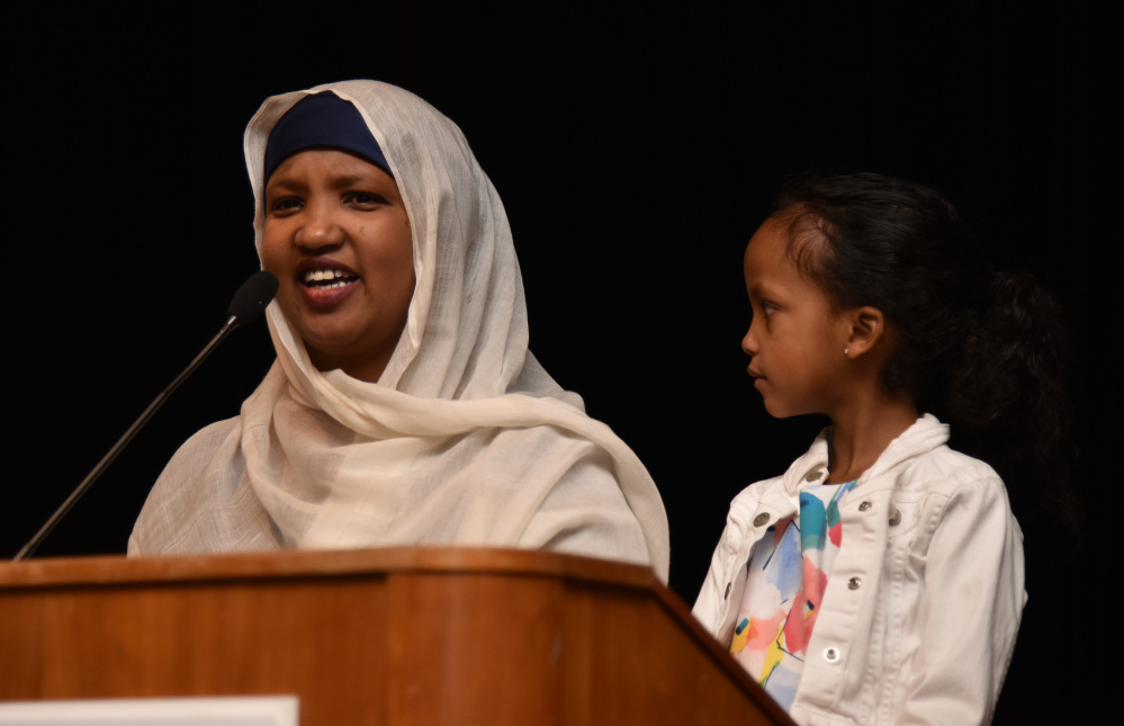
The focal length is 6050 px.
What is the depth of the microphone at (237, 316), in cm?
468.9
